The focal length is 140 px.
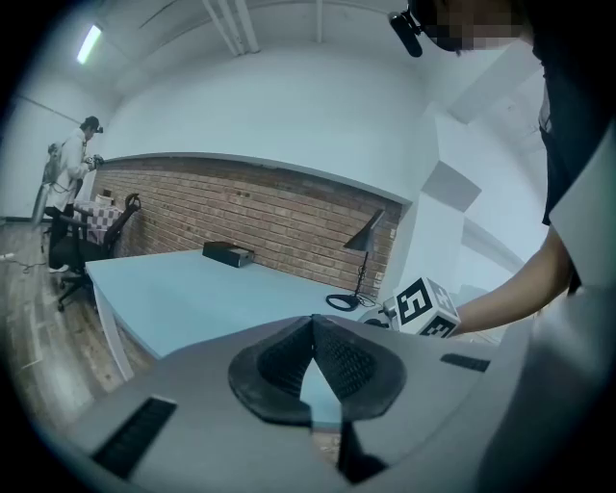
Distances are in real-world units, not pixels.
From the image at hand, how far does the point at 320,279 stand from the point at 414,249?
61.1cm

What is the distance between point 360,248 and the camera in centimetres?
63.1

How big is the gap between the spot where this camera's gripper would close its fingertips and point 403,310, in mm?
147

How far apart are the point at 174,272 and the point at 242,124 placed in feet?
3.383

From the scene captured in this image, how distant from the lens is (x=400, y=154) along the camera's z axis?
2.535 ft

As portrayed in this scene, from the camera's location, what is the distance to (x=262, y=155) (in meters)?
0.817

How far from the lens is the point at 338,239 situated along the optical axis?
0.943 metres

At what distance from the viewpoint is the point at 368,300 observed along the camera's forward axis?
81.7 centimetres

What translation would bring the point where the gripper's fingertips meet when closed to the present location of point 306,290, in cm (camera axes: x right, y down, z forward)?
(-2.1, 20.1, 64.8)

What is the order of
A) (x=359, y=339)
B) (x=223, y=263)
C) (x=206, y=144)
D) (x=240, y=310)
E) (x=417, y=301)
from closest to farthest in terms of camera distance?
1. (x=359, y=339)
2. (x=417, y=301)
3. (x=240, y=310)
4. (x=223, y=263)
5. (x=206, y=144)

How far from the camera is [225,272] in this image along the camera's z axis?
0.661 meters

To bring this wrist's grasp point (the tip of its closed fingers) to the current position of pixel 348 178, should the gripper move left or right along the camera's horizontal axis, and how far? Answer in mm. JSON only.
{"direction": "right", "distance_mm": 229}

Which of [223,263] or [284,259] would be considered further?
[284,259]

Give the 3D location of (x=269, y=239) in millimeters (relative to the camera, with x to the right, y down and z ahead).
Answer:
(-270, -26, 962)

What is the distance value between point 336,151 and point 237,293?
92.0 centimetres

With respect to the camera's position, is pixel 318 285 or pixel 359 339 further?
pixel 318 285

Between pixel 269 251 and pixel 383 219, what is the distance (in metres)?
0.814

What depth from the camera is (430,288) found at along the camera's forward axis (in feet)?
0.505

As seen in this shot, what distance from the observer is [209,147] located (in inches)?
32.64

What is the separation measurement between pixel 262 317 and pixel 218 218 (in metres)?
0.882

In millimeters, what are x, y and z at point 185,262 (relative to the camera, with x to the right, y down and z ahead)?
(-609, 96, 585)

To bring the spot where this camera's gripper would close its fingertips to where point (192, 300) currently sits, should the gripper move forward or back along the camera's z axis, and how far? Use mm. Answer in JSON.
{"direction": "forward", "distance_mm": 245}

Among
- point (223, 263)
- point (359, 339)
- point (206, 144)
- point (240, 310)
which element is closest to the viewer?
point (359, 339)

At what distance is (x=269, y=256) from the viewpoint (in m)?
0.964

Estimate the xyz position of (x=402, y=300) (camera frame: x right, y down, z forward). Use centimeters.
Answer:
(13.8, 8.6, 18.4)

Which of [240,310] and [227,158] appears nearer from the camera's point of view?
[240,310]

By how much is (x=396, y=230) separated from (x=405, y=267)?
29.7 cm
